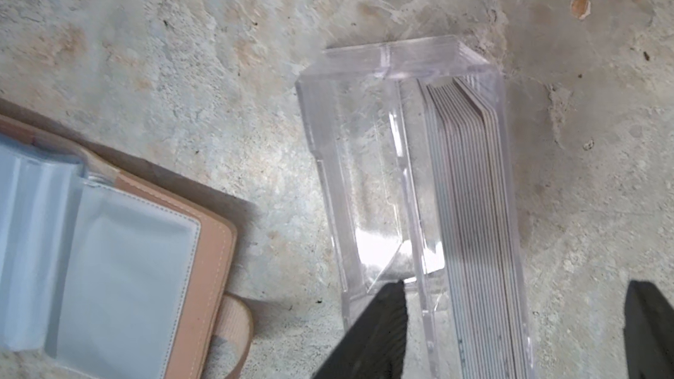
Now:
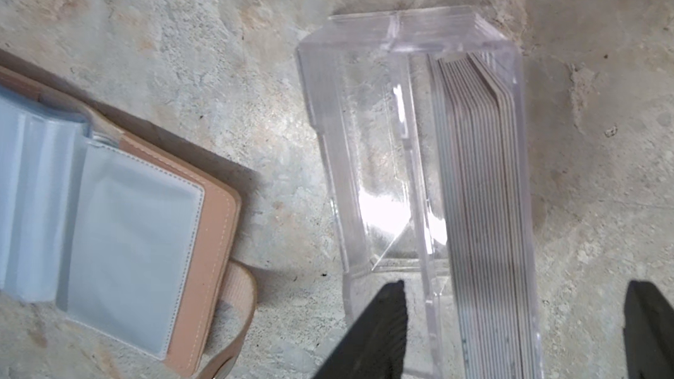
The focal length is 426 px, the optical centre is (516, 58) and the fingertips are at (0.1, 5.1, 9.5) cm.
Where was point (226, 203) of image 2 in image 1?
[222, 234]
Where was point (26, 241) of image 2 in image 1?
[16, 287]
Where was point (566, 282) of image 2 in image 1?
[554, 292]
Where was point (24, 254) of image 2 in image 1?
[13, 301]
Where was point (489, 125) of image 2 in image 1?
[476, 139]
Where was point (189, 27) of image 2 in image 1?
[186, 66]
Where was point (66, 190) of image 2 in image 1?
[59, 232]
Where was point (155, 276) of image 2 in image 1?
[148, 314]
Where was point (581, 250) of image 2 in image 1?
[567, 260]
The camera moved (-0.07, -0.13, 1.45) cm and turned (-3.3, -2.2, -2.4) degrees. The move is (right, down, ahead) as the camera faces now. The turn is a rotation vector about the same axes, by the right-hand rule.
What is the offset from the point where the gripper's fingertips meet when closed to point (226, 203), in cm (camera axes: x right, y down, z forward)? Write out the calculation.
Same point in image 1: (222, 234)
Lens distortion: small
With the camera's turn undone = (222, 234) rotated by (3.3, 2.2, 2.4) degrees = (245, 190)
Shift in x = 245 - 226 = 19 px
Pixels from centre = 245 - 516 = -271 px
Depth = (focal length * move right - pixels from centre * move ahead) / shift = (426 * (-0.07) - (-271) * 1.45) / 19 = (-29.82 - (-392.95)) / 19 = 363.13 / 19 = 19.1 cm
Right of the camera: about -13.0 cm
Down from the camera: about 6.0 cm
From the fingertips = (right, down, depth) - fingertips = (-13.0, 6.0, 19.1) - (0.1, 5.1, 9.5) = (-13.1, 0.9, 9.6) cm
If I closed now, would that point be between the fingertips? no
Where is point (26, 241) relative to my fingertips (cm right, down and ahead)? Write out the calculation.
Same point in image 1: (16, 287)
Lens distortion: small
With the camera's turn undone = (16, 287) rotated by (3.3, 2.2, 2.4) degrees = (58, 228)
Shift in x = 58 - 26 = 32 px
Pixels from centre = 58 - 516 = -458 px
Depth = (focal length * move right - pixels from centre * move ahead) / shift = (426 * (-0.07) - (-458) * 1.45) / 32 = (-29.82 - (-664.1)) / 32 = 634.28 / 32 = 19.8 cm
Right of the camera: about -22.9 cm
Down from the camera: about 7.9 cm
From the fingertips = (right, down, depth) - fingertips = (-22.9, 7.9, 19.8) - (0.1, 5.1, 9.5) = (-23.0, 2.8, 10.3) cm
If I closed now, would that point be between the fingertips? no
